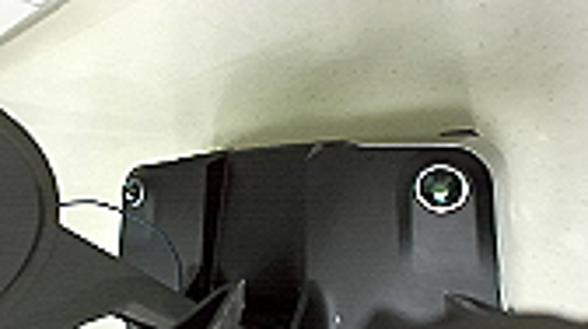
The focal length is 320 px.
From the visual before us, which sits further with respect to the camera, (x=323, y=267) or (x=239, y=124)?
(x=239, y=124)

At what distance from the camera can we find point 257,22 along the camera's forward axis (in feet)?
2.652

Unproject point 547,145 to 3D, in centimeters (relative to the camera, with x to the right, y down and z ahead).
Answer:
(43.3, -3.2, 53.8)

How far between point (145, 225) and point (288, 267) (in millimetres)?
301

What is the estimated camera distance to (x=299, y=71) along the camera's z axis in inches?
29.76

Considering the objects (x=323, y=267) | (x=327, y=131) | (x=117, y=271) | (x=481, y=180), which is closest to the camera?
(x=117, y=271)

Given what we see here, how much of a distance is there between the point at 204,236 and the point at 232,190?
8.9 centimetres

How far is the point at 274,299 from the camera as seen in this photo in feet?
1.561

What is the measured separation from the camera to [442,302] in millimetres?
347

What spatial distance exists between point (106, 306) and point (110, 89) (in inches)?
40.30

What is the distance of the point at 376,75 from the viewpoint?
67.6cm

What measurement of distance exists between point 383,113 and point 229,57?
442mm

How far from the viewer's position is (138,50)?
3.326ft

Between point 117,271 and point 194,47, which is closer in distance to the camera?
point 117,271

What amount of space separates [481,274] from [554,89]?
1.303 ft

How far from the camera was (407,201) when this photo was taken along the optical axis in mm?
375

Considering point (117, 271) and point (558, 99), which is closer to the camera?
point (117, 271)

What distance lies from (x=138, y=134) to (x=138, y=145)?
1.33 inches

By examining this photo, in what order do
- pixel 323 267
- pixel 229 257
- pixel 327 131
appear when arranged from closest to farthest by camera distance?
1. pixel 323 267
2. pixel 229 257
3. pixel 327 131

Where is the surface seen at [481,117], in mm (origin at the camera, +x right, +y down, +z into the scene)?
(348, -87, 586)

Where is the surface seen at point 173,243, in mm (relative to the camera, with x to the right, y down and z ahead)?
(-211, 139, 554)

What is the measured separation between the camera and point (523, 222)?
549 mm

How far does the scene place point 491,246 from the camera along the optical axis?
0.336 meters
